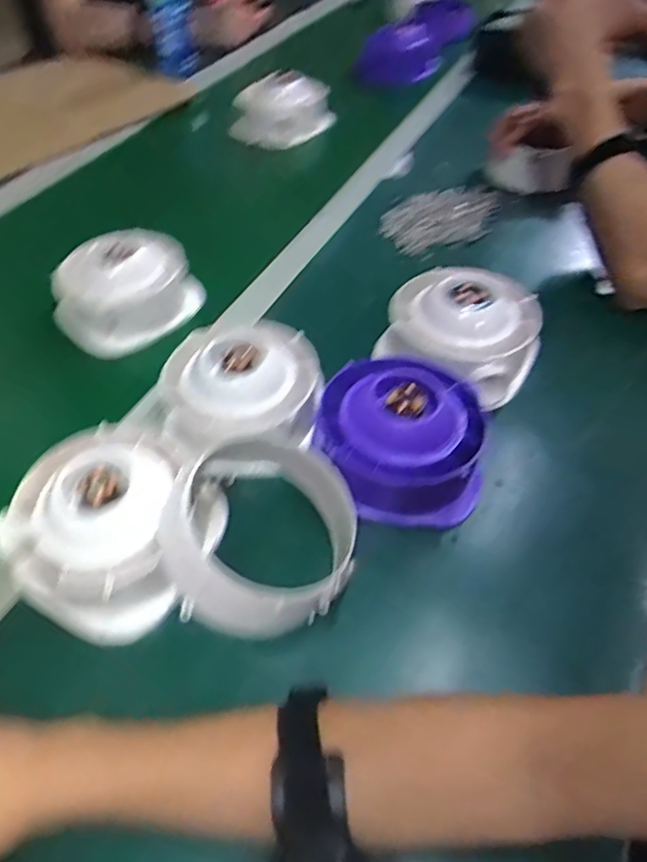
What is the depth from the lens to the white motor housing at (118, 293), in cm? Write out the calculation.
Edges: (55, 325), (186, 258)
Actual size across the view: about 16.1 cm
Apparent size = sqrt((186 - 55)^2 + (325 - 258)^2) = 147 px
Focal length: about 570 px
Depth = focal length * actual size / apparent size = 570 * 16.1 / 147 = 62.4 cm
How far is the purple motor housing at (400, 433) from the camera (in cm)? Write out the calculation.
Edges: (313, 442), (484, 442)
Actual size across the view: about 13.4 cm
Apparent size = 484 - 313 = 171 px
Depth = focal length * actual size / apparent size = 570 * 13.4 / 171 = 44.7 cm
